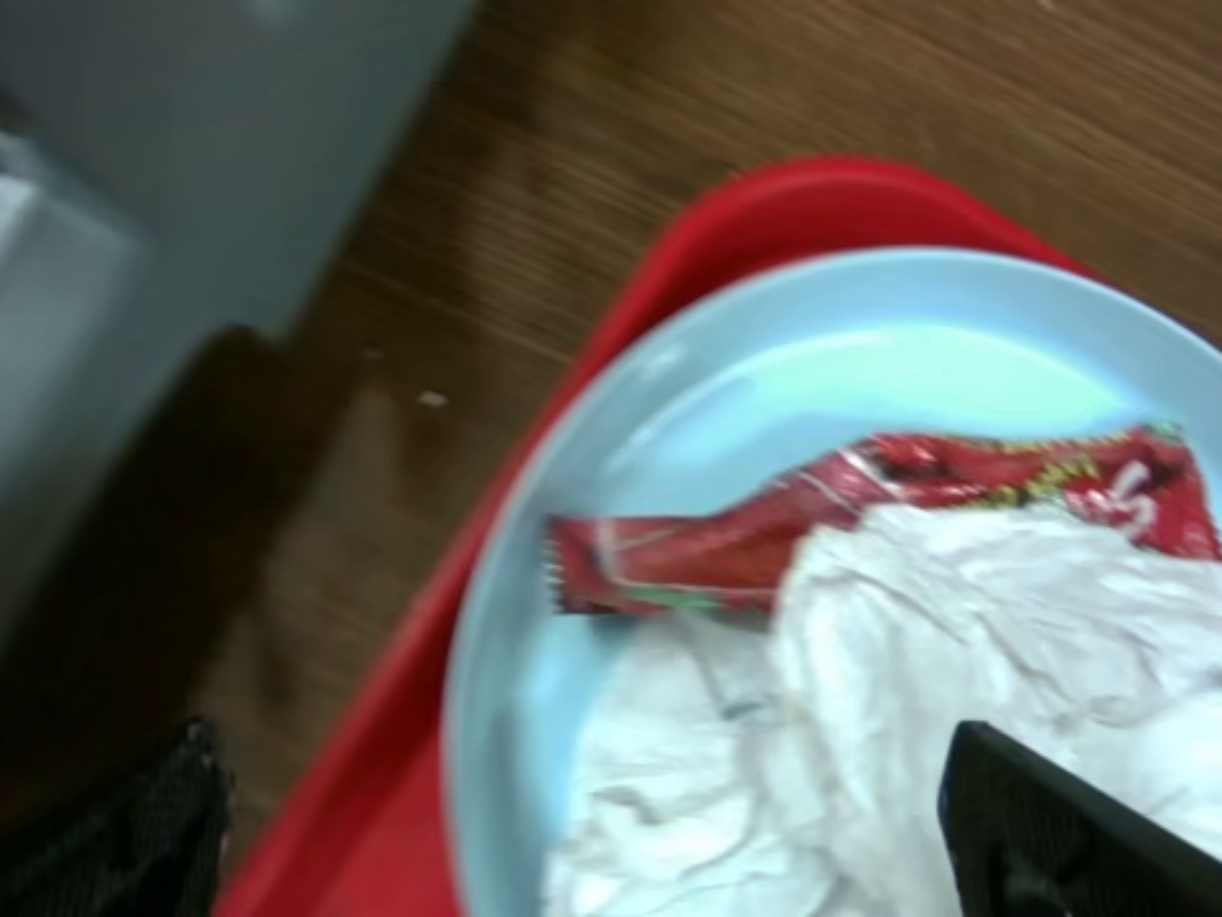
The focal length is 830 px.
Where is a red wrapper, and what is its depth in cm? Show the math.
Position in the image: (653, 564)
Endpoints: (549, 552), (1200, 480)
Size in pixels = sqrt((1200 - 549)^2 + (552 - 480)^2) = 655 px
Real size: about 13.7 cm
Depth = focal length * real size / size in pixels = 830 * 13.7 / 655 = 17.4 cm
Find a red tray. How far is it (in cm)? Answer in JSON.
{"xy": [347, 857], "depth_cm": 16.1}
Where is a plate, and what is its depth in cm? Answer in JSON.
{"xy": [889, 340], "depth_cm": 17.7}
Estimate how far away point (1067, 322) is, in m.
0.17
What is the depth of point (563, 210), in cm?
18.8
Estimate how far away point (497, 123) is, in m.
0.19
